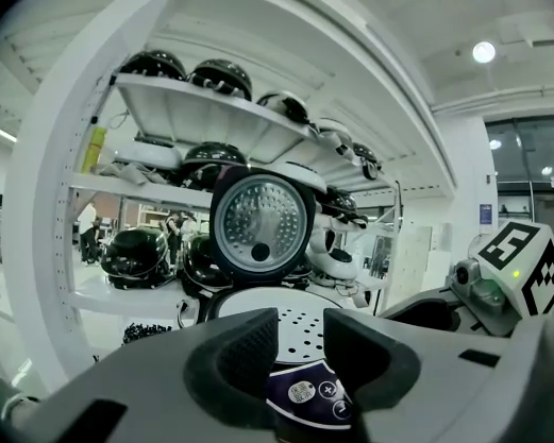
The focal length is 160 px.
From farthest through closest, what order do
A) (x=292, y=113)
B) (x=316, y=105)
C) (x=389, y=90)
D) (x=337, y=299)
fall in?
(x=316, y=105)
(x=389, y=90)
(x=337, y=299)
(x=292, y=113)

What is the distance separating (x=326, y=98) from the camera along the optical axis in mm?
1410

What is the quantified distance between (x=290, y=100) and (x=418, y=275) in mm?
4057

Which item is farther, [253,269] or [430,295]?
[253,269]

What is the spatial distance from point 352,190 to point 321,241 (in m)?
1.15

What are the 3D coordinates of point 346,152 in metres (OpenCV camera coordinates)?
(0.340, -0.354, 0.731)

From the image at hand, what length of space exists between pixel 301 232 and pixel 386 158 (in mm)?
3045

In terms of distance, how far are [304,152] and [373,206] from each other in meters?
4.77

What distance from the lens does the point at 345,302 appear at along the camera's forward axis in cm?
79.7

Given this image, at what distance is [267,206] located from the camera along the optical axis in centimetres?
38.2

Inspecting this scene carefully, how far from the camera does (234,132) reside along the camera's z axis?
83.6cm

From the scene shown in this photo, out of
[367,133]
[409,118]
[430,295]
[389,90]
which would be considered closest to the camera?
[430,295]

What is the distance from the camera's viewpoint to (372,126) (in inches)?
69.57

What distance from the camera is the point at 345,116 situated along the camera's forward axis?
1734 millimetres

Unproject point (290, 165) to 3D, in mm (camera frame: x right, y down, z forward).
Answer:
(59, -256, 707)

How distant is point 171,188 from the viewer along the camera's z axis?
1.650 ft

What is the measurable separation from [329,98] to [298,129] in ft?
3.86

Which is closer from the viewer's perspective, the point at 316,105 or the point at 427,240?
the point at 316,105

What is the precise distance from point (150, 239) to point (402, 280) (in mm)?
4394

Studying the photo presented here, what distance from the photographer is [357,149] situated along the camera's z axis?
1.01 meters

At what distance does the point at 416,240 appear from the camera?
9.571ft

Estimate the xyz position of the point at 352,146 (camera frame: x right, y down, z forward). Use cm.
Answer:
(42.6, -44.6, 82.5)

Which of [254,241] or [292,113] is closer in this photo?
[254,241]
